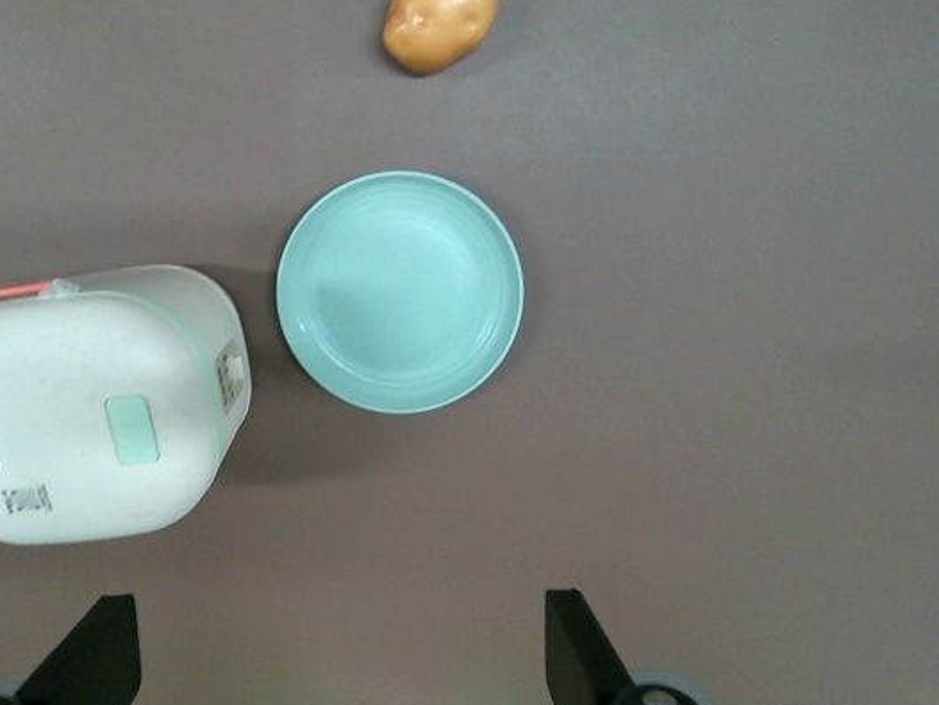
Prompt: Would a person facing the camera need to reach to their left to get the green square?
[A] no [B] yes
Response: A

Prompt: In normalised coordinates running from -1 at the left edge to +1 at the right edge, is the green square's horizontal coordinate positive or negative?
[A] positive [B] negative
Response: B

